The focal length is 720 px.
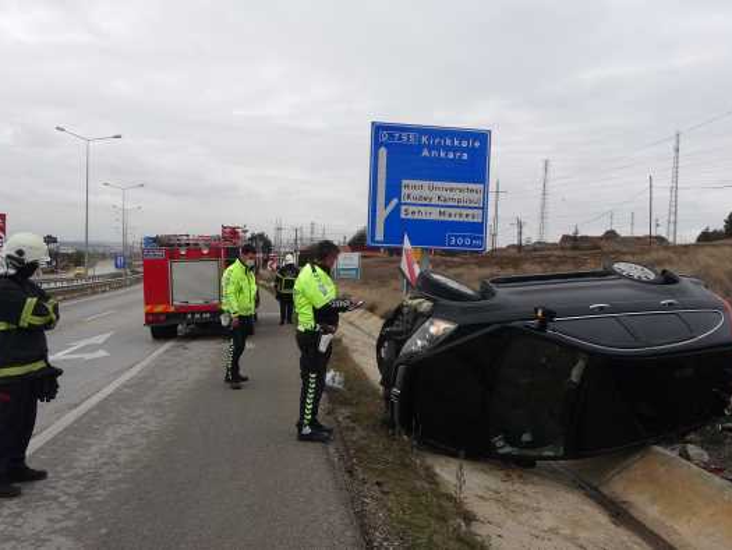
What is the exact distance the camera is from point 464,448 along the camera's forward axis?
5.49m

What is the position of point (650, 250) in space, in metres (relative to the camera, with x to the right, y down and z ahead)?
(17.02, -1.46, 41.97)

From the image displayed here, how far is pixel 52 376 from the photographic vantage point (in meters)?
5.32

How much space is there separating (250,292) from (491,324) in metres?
6.38

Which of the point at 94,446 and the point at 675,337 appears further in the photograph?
the point at 94,446

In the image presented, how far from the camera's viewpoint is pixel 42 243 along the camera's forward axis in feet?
17.5

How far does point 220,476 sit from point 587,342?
2922mm

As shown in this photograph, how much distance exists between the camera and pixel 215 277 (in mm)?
17005

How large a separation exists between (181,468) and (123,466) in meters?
0.48

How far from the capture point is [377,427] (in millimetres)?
7064

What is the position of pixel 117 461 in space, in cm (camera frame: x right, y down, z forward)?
(-203, 153, 602)

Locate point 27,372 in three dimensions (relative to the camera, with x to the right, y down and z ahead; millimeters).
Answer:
(-2349, 674, 5134)

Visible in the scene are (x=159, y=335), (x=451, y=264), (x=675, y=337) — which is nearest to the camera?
(x=675, y=337)

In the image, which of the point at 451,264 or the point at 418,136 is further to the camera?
the point at 451,264

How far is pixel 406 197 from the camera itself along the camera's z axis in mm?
10452

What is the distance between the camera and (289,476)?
553cm

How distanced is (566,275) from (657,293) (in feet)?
3.21

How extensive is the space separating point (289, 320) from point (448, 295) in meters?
16.1

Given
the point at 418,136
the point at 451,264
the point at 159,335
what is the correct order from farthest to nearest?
the point at 451,264 → the point at 159,335 → the point at 418,136

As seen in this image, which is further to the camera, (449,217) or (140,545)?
(449,217)

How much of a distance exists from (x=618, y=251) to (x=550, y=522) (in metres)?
47.5

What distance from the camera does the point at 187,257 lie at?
55.4 ft

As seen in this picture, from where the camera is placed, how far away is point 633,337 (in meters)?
5.12
